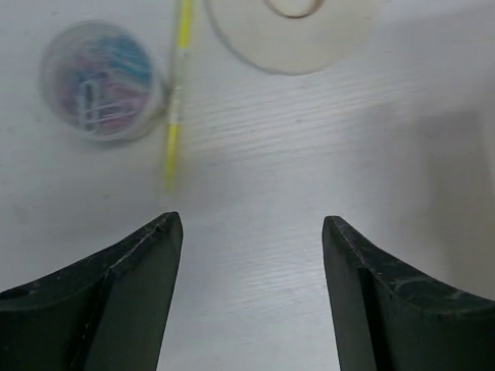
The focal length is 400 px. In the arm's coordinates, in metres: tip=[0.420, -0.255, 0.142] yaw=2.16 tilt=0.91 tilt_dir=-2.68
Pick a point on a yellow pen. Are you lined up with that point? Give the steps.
Yellow pen: at (185, 19)
Spot straight below the gripper: (229, 206)
Gap right in the picture ≈ -0.028 m
Gap up in the picture ≈ 0.121 m
Picture right, in the arm's axes = (cos(yaw), sin(yaw)) = (cos(2.16), sin(2.16)) = (-0.556, 0.831)
Picture up, in the arm's axes = (-sin(yaw), cos(yaw)) = (-0.831, -0.556)
Move = gap right × picture right + gap up × picture up = -0.028 × (-0.556, 0.831) + 0.121 × (-0.831, -0.556) = (-0.085, -0.091) m
New position = tip + move = (0.420, -0.255) + (-0.085, -0.091) = (0.335, -0.346) m
Distance to move = √((-0.085)² + (-0.091)²) = 0.125 m
Lined up (within 0.02 m)? 0.125 ≥ 0.02, so no
